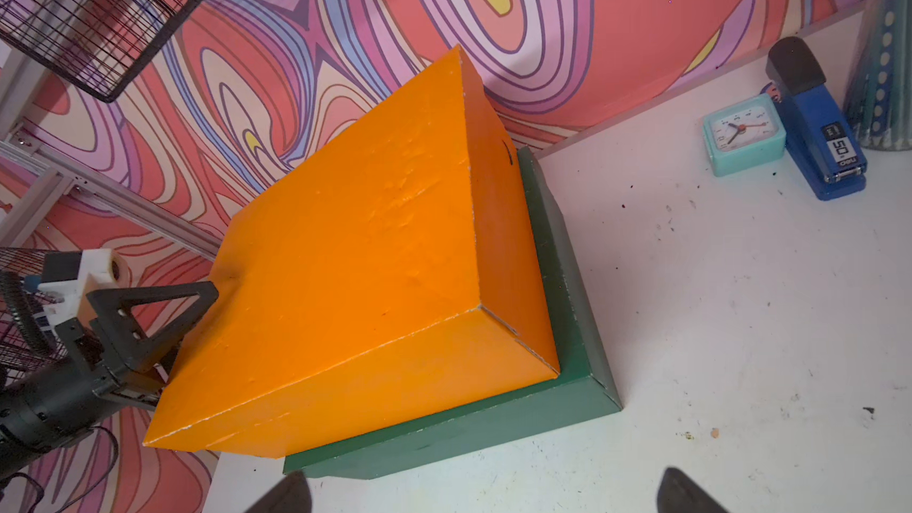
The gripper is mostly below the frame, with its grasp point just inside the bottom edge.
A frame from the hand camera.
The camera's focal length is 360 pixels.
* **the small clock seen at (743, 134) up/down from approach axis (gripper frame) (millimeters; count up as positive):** 52
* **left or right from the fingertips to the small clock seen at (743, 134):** right
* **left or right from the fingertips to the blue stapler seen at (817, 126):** right
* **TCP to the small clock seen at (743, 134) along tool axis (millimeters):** 344
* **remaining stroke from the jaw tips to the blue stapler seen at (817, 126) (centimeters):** 29.4
